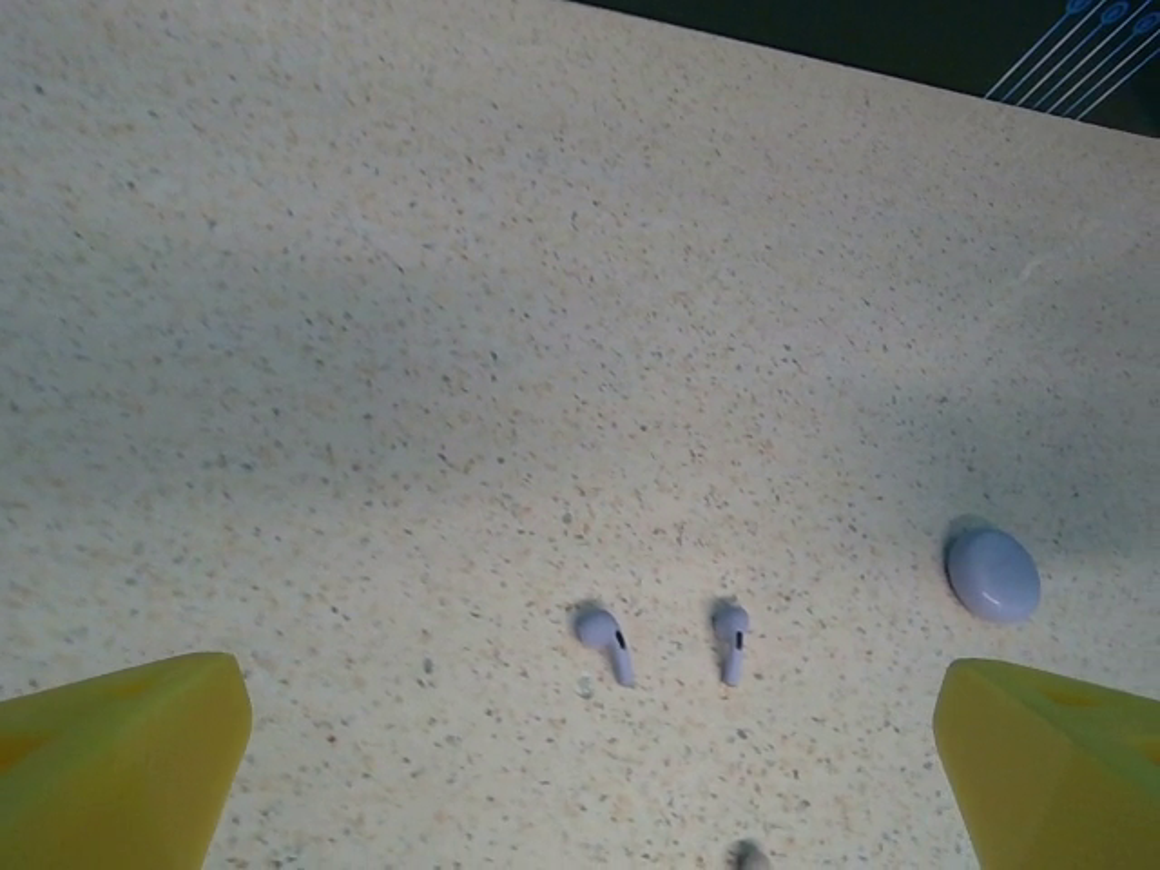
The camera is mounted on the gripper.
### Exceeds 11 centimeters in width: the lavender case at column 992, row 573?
no

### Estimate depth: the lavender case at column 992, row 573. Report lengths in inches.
13.9 inches.

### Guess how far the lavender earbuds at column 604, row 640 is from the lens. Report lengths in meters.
0.288 meters from the camera.

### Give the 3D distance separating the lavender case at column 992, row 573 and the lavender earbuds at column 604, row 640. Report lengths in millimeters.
Close to 210 millimeters.

